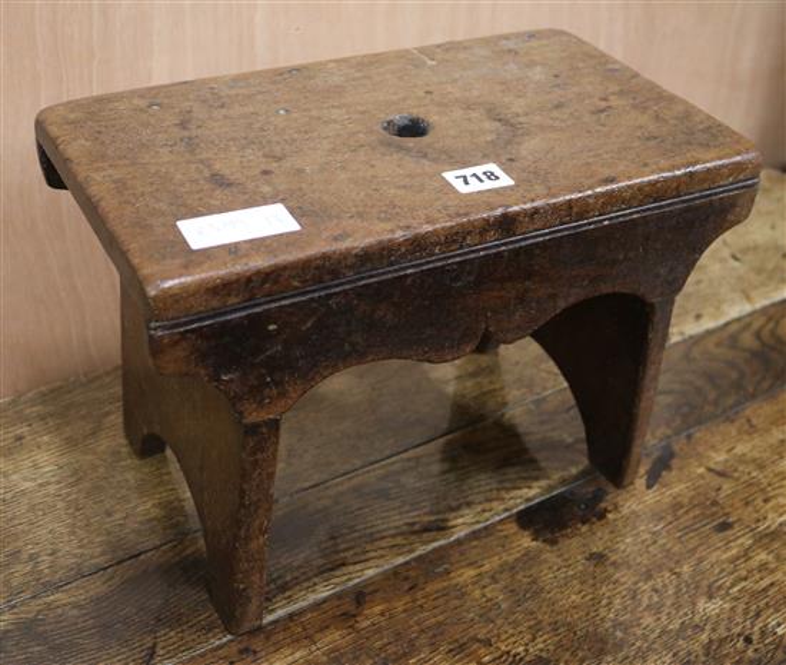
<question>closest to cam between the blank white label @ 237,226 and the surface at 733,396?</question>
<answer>The blank white label @ 237,226 is closer to the camera.</answer>
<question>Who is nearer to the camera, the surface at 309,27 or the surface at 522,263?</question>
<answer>I'd say the surface at 522,263.</answer>
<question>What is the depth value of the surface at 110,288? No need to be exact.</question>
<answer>That's 1.17 metres.</answer>
